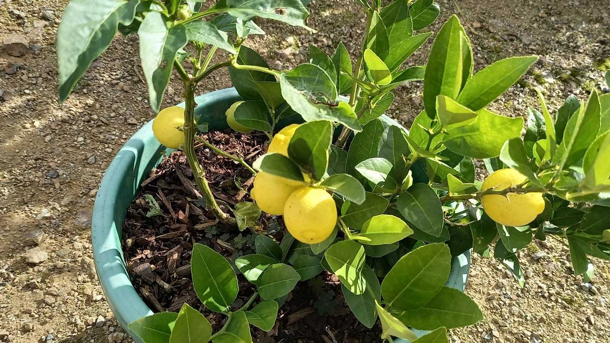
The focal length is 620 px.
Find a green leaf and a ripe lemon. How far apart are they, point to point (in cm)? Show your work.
Green leaf: pixel (445, 66), depth ≈ 53.3 cm
Ripe lemon: pixel (512, 200), depth ≈ 53.8 cm
Gap in the image plane ≈ 13.1 cm
Depth gap = 53.8 - 53.3 = 0.5 cm
Total distance = √(gap in the image plane² + depth gap²) = √(13.1² + 0.5²) = 13.1 cm
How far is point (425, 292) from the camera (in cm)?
57.0
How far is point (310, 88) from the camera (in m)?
0.541
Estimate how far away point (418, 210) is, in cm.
58.2
